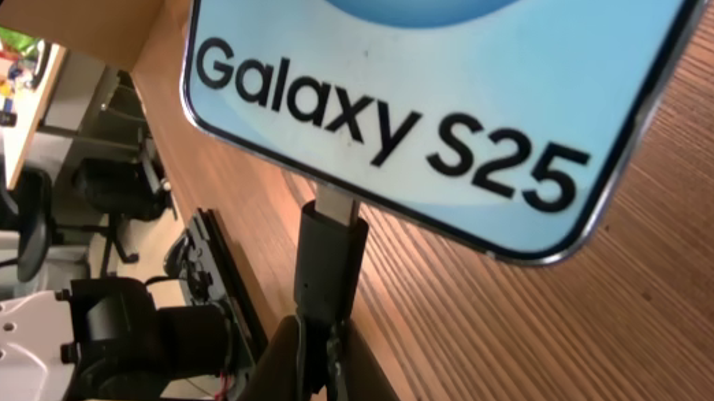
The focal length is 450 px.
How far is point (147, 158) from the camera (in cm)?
231.3
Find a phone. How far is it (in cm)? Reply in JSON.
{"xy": [435, 65], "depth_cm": 5.9}
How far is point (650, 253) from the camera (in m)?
0.22
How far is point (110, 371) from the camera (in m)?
0.30
